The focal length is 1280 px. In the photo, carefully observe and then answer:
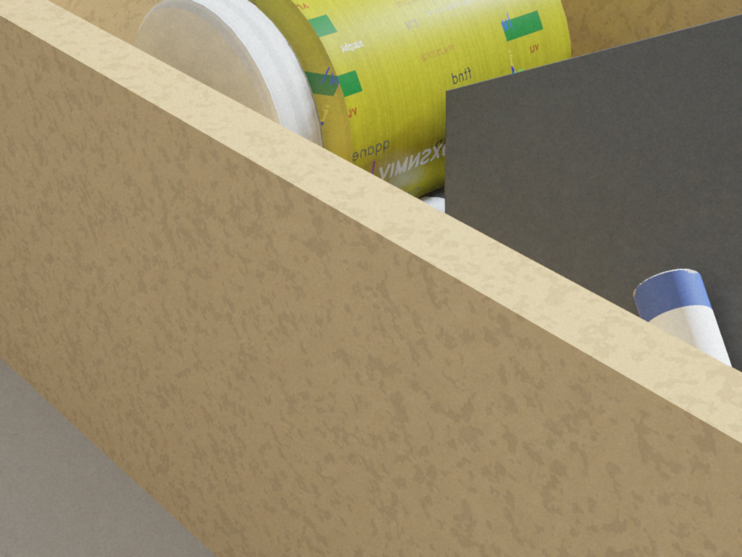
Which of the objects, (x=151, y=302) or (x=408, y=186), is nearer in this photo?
(x=151, y=302)

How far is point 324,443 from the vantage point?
0.26m

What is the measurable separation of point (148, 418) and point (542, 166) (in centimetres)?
11.7

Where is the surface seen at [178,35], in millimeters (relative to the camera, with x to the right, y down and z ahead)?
(-48, -60, 319)

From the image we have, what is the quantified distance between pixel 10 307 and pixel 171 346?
9.2 centimetres

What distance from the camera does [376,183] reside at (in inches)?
9.38

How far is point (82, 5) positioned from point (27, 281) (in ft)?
0.29

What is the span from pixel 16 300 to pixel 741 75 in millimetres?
207

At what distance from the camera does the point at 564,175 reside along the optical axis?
0.30 m

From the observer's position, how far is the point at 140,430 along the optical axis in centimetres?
33.1

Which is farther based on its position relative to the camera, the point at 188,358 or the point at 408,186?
the point at 408,186

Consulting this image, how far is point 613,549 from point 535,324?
0.04 metres

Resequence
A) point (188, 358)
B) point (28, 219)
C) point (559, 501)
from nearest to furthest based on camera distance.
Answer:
point (559, 501) < point (188, 358) < point (28, 219)

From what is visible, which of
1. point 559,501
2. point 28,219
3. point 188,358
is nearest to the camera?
point 559,501

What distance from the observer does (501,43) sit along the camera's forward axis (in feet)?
1.12

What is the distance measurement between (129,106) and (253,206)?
44 mm

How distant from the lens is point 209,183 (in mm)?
260

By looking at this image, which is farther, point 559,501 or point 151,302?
point 151,302

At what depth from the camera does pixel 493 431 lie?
21.8cm

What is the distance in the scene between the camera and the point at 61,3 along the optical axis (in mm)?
379

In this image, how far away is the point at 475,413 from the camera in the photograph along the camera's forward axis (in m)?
0.22

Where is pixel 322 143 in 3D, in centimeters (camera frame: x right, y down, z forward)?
(-1.2, -3.3, 31.3)

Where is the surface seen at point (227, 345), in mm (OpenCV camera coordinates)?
(-31, 15, 279)
